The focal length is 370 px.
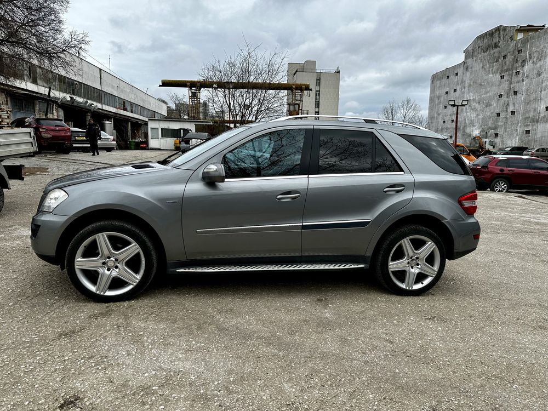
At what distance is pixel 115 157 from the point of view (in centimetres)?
1961

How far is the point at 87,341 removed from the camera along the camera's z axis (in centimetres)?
267

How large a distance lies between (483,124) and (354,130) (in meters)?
56.4

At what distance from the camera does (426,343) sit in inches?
110

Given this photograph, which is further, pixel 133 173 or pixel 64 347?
pixel 133 173

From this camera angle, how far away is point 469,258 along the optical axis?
16.8 feet

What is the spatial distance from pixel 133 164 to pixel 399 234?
2.89 meters

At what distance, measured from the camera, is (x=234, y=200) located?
3.29 metres

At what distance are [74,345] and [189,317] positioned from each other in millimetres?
853

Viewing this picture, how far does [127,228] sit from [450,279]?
140 inches

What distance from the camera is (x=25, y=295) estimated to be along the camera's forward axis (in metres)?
3.38

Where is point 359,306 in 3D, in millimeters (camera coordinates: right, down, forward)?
(788, 934, 3404)

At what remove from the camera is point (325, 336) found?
2844 millimetres

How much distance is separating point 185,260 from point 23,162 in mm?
15279

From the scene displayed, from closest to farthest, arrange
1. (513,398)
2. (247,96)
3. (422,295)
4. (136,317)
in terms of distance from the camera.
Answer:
(513,398), (136,317), (422,295), (247,96)

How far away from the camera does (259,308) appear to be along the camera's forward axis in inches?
130

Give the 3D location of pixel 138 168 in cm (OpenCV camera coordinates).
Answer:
(-132, -36, 359)

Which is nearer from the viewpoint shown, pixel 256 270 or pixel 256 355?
pixel 256 355

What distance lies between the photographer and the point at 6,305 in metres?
3.18

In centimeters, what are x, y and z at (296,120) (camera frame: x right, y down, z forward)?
(23, -87, 378)

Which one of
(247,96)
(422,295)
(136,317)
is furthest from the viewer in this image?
(247,96)

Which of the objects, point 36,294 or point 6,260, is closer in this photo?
point 36,294

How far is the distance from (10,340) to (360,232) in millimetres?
2932
